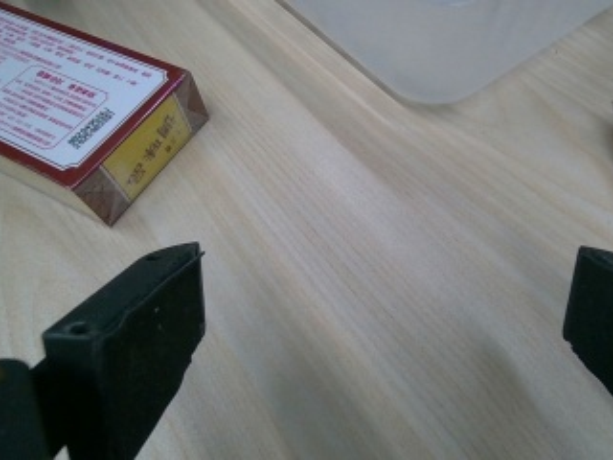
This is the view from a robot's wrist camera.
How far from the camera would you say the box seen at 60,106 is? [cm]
I'd estimate 14.9 centimeters.
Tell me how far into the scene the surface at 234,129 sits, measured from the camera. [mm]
169 millimeters from the camera.
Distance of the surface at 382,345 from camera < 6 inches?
Yes
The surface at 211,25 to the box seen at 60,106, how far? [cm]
~8.9 centimeters
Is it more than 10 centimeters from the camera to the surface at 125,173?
Yes
